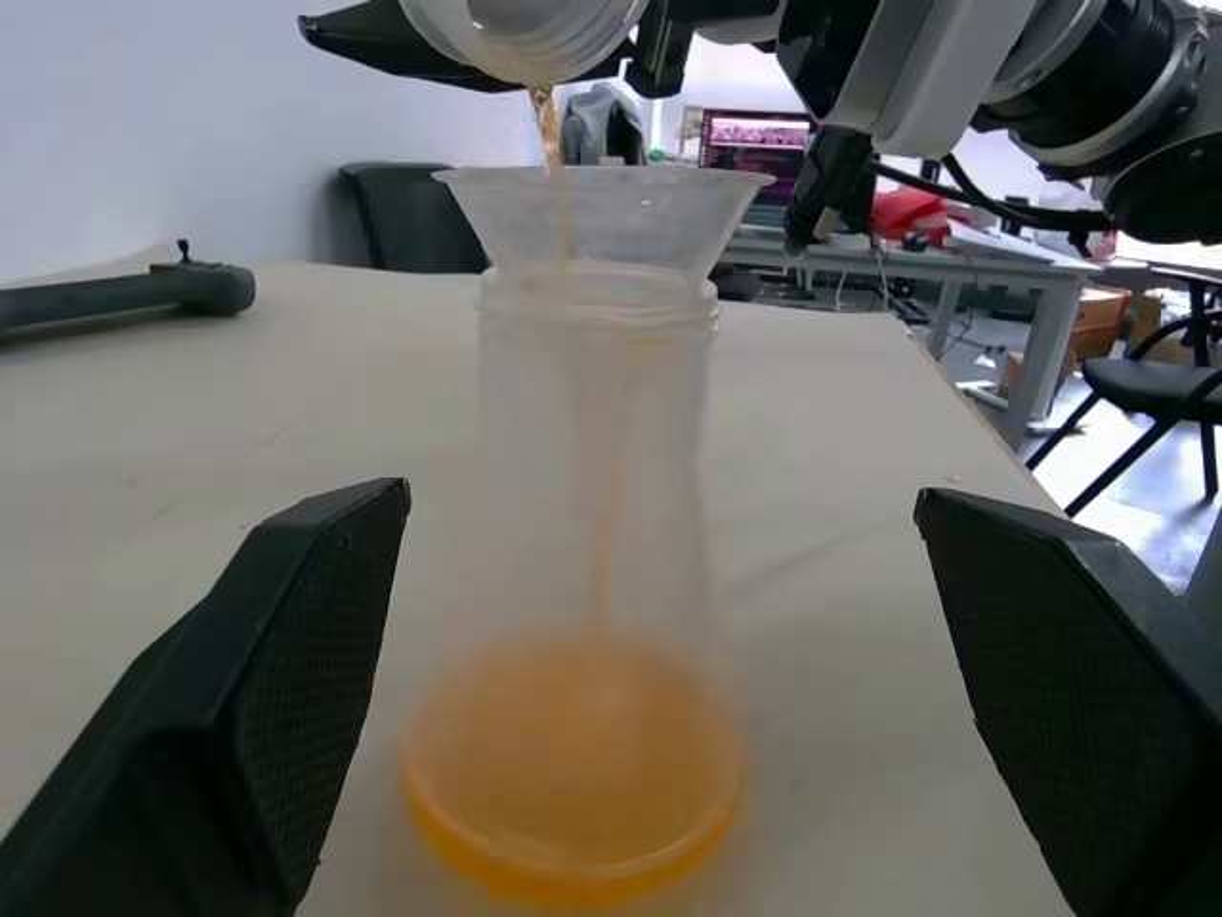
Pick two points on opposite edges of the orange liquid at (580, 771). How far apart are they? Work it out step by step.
True size ≈ 8.8 cm
Edges: (401, 771), (739, 771)
Size in pixels = 739 − 401 = 338 px
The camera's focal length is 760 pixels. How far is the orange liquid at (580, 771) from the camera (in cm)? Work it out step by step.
Distance from the camera = focal length × true size / size in pixels = 760 × 8.8 / 338 = 19.8 cm
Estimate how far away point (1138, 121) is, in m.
0.26
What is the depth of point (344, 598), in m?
0.08
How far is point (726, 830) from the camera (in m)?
0.18
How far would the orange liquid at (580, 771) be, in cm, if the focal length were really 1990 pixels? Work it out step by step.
Distance from the camera = focal length × true size / size in pixels = 1990 × 8.8 / 338 = 51.8 cm
